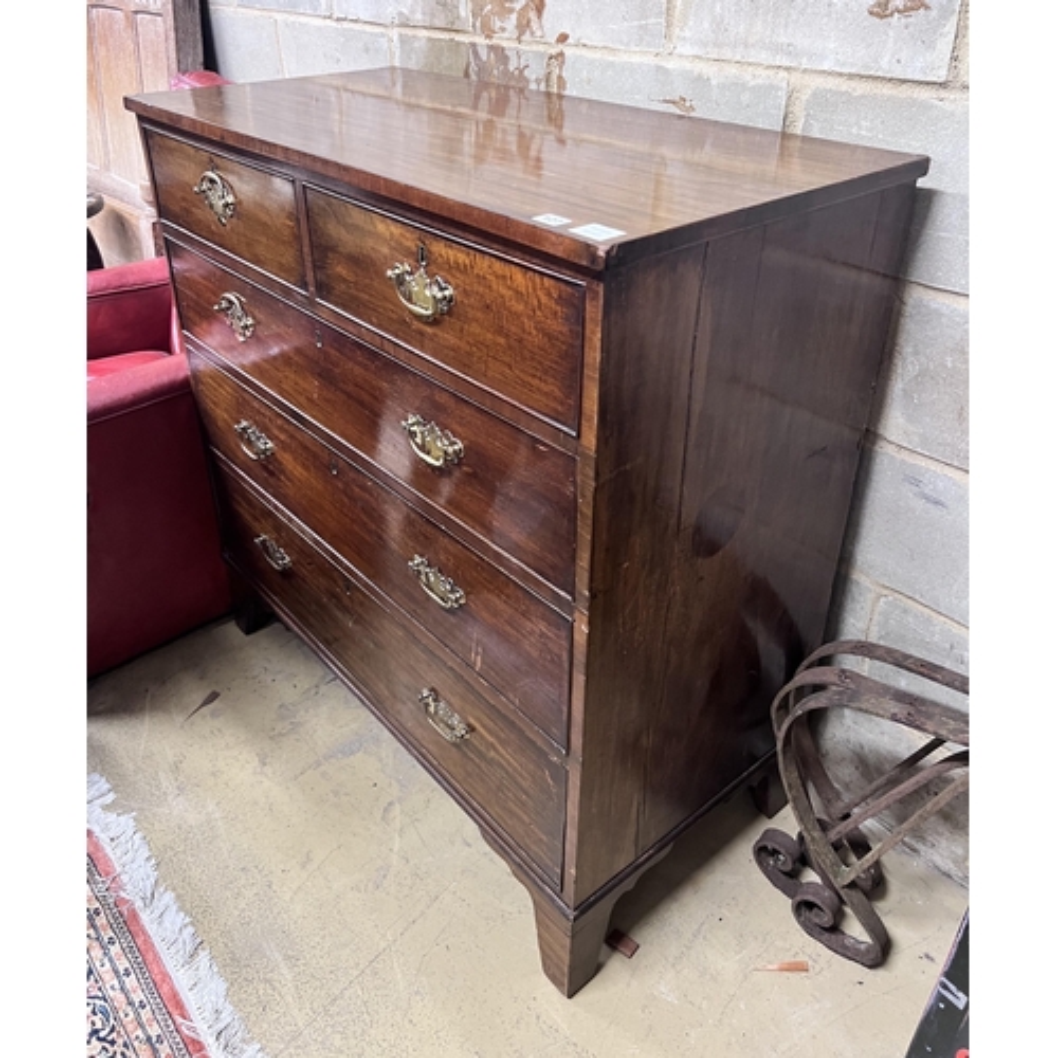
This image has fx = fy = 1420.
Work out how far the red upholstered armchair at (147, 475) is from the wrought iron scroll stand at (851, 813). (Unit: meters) 1.212 meters
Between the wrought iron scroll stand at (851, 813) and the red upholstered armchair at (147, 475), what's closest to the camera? the wrought iron scroll stand
